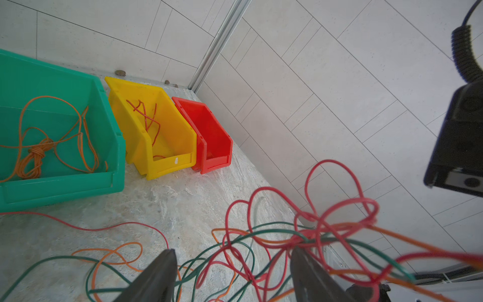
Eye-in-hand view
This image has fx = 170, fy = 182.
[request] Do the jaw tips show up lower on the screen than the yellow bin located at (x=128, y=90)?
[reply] yes
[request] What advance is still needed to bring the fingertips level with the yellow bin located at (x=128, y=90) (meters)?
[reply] 0.278 m
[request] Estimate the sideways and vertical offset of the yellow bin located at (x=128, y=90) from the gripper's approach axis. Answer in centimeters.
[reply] left: 20.2 cm, up: 5.1 cm
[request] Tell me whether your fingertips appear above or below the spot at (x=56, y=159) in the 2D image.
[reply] below
